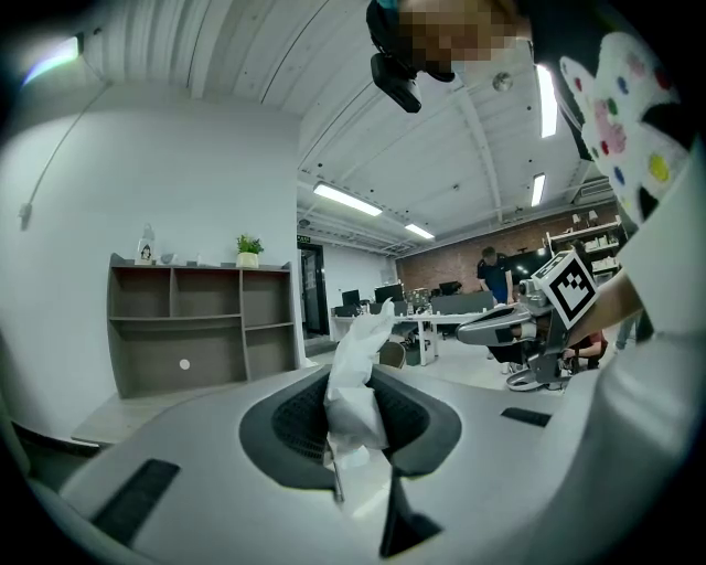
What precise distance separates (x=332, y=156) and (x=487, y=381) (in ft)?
11.453

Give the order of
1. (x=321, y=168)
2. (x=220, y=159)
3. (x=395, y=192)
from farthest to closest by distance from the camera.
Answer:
(x=395, y=192) → (x=321, y=168) → (x=220, y=159)

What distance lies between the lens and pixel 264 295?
848 millimetres

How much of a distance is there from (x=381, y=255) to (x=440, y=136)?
4.388m

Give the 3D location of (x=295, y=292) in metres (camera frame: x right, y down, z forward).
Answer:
(-0.335, 0.067, 0.945)

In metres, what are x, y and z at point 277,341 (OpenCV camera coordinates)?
(-0.416, 0.334, 0.850)

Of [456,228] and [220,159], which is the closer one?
[220,159]

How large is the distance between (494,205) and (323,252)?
4655mm

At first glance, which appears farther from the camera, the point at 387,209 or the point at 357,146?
the point at 387,209

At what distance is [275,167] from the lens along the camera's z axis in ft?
3.248

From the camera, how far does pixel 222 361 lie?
0.642m

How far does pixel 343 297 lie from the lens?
4035 millimetres

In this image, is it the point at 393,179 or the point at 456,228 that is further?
the point at 456,228

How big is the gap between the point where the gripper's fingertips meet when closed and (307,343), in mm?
4088

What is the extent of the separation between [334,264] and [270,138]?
368.1 centimetres

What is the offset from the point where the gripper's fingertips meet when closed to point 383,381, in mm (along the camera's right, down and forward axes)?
(10, 4, -24)

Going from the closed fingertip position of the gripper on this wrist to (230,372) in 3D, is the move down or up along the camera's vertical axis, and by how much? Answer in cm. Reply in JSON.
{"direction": "down", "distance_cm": 39.8}

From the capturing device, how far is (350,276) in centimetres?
486.5

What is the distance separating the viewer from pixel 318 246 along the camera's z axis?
4367mm

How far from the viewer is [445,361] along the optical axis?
2.374m

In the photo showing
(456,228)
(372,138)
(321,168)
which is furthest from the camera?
(456,228)

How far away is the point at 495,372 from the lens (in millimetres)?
1613

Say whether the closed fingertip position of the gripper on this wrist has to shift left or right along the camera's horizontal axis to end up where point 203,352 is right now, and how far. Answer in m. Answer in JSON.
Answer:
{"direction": "left", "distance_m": 0.710}

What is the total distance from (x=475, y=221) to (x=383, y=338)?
5.744 m

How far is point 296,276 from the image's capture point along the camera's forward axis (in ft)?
3.230

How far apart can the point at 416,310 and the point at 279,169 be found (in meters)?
2.432

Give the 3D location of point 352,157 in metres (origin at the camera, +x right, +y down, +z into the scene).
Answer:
(0.004, -1.708, 1.965)
